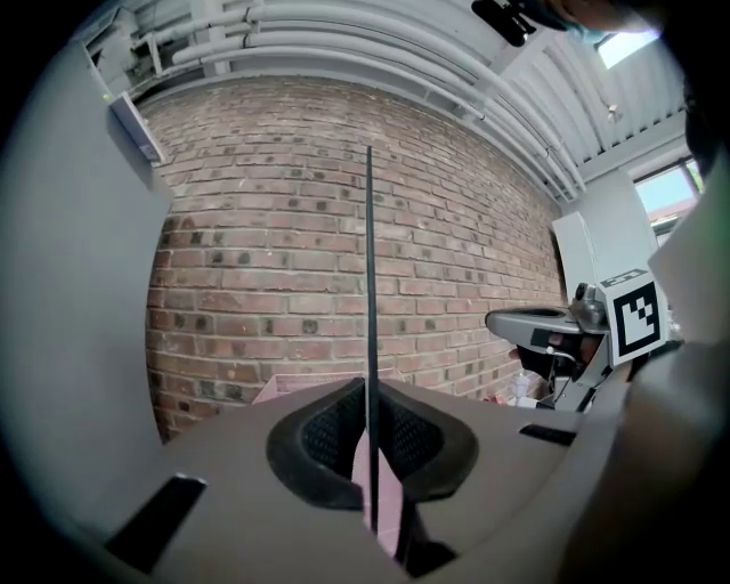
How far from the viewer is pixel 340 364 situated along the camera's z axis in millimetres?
429

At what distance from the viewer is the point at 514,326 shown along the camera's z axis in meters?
0.150

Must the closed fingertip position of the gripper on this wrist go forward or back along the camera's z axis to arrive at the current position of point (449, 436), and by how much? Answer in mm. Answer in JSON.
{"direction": "back", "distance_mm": 64}

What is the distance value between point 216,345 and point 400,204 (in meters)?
0.695

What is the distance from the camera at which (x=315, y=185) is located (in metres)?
0.474

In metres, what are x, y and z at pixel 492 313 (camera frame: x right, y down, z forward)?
(0.154, 0.023, 0.177)

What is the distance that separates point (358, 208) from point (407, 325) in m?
0.390

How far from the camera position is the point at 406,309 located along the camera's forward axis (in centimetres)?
50.1

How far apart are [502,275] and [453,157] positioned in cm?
65.0

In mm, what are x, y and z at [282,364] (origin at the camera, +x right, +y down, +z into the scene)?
(-201, 177, 390)

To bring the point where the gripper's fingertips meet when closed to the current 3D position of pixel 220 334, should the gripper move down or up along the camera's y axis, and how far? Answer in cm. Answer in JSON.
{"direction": "down", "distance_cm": 5.0}

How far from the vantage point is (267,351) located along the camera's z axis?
1.259 feet

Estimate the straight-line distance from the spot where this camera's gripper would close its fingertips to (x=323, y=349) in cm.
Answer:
34.3

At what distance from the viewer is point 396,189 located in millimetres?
555

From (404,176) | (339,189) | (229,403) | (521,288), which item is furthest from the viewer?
(521,288)

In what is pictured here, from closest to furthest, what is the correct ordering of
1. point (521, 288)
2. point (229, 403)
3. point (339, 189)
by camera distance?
point (229, 403) < point (339, 189) < point (521, 288)

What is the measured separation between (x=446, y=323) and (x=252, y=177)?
30.85 inches

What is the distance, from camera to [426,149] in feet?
2.121

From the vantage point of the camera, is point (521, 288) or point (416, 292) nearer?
point (416, 292)

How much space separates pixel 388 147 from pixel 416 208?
30.9 cm

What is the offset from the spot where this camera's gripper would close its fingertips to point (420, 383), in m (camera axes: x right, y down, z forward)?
(0.170, 0.227, 0.374)

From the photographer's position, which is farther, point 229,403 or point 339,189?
point 339,189

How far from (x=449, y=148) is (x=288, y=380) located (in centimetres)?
124.3

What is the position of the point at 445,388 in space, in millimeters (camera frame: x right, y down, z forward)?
(278, 321, 507)

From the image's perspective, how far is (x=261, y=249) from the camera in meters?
0.410

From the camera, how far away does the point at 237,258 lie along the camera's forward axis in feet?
1.279

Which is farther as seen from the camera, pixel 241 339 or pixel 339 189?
pixel 339 189
